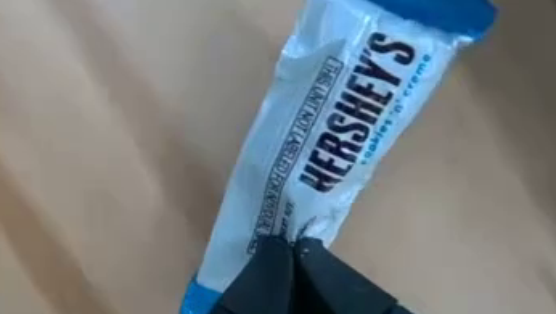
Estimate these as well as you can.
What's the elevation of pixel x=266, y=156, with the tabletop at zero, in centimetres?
1.8
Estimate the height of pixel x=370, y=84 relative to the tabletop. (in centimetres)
2.2
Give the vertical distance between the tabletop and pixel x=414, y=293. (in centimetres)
0.0
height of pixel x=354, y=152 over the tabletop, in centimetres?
2.0
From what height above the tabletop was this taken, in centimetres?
11.9
